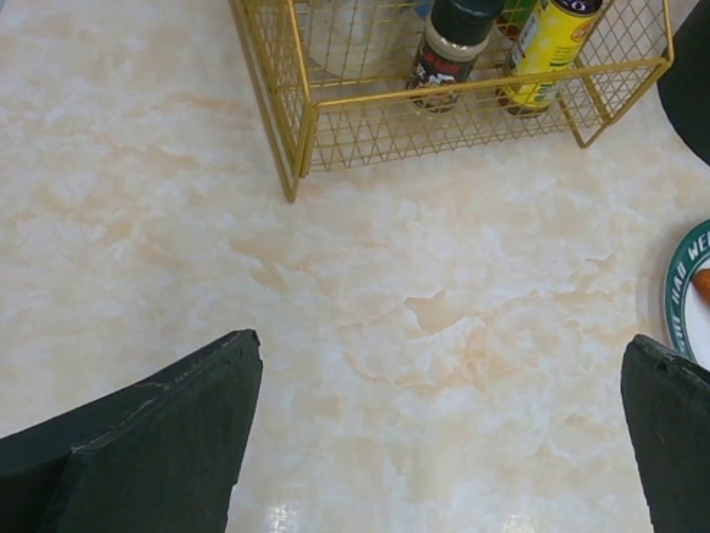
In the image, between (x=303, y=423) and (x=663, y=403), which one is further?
(x=303, y=423)

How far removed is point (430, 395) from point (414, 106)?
0.711 feet

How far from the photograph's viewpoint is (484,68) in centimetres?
50.8

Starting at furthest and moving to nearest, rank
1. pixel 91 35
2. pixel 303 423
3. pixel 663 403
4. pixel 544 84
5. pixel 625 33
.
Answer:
pixel 625 33 > pixel 91 35 > pixel 544 84 > pixel 303 423 > pixel 663 403

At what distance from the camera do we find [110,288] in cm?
40.3

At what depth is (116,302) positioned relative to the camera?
401 mm

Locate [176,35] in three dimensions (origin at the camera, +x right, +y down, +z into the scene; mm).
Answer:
(-131, -172, 483)

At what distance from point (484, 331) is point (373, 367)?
0.084 meters

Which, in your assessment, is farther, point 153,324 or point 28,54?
point 28,54

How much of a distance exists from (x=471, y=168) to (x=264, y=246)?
0.171 m

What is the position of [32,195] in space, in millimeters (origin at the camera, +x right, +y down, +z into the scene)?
(-201, -45, 419)

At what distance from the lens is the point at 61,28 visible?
46.8 cm

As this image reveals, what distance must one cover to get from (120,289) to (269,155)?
13.5cm

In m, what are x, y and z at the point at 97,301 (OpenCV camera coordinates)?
(-0.154, 0.021, 0.400)

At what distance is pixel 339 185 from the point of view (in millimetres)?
456

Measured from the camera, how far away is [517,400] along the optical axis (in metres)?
0.414

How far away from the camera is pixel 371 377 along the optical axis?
40.6 centimetres

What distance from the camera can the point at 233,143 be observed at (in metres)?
0.455

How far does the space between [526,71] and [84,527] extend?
407 millimetres

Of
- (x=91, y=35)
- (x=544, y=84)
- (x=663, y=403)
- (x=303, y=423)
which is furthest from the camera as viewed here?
(x=91, y=35)

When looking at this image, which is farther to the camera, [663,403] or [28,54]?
[28,54]

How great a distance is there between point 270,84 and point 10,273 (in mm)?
197

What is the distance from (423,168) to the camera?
474mm
